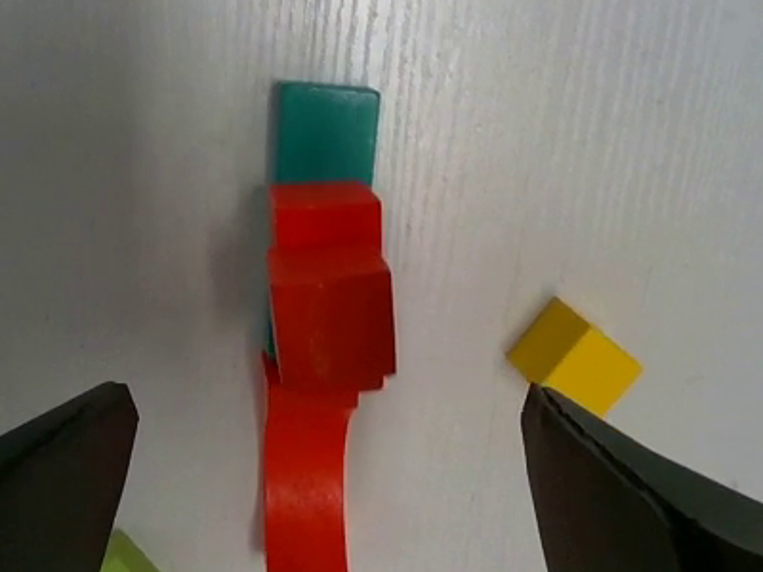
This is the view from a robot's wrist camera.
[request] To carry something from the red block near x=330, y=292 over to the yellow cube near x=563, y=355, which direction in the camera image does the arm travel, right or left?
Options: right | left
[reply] right
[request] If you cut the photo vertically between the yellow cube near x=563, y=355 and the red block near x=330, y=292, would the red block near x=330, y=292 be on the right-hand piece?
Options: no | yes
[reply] no
